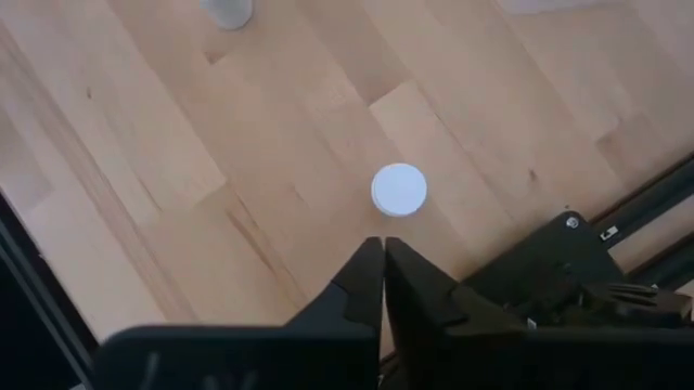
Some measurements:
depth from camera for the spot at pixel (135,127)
30.4 centimeters.
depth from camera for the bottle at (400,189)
24.0 centimeters.
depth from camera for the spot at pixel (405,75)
30.2 centimeters.
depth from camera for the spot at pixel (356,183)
30.5 centimeters.
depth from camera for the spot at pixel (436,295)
6.8 centimeters.
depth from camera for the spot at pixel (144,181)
30.5 centimeters.
